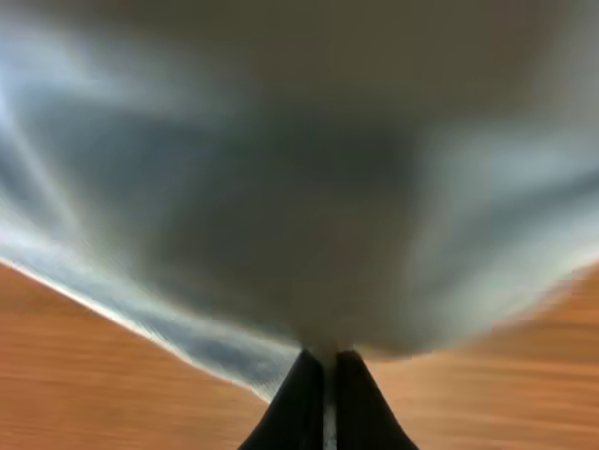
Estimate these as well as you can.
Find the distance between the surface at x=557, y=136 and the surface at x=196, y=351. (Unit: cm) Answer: 11.2 cm.
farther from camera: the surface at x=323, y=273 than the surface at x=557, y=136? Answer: Yes.
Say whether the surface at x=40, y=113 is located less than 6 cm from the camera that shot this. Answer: No.
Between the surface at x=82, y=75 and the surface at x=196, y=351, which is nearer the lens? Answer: The surface at x=82, y=75.
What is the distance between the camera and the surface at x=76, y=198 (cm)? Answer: 11.5 cm.
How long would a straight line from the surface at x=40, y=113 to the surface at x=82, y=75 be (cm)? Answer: 1.6 cm.
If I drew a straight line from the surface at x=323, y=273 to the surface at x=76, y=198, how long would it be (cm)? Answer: 7.1 cm.
